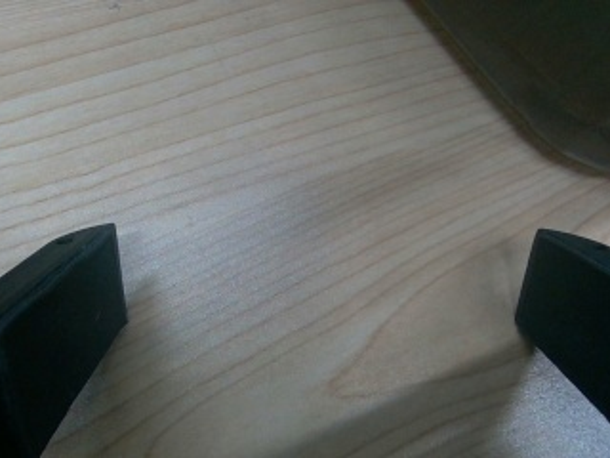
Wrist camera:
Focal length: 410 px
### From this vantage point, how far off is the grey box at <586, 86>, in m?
0.11 m

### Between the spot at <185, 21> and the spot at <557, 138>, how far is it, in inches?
5 in

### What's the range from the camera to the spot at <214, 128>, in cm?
12 cm

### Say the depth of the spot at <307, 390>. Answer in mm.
92 mm

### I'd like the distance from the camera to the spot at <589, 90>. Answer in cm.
11 cm

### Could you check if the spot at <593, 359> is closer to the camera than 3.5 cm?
Nope

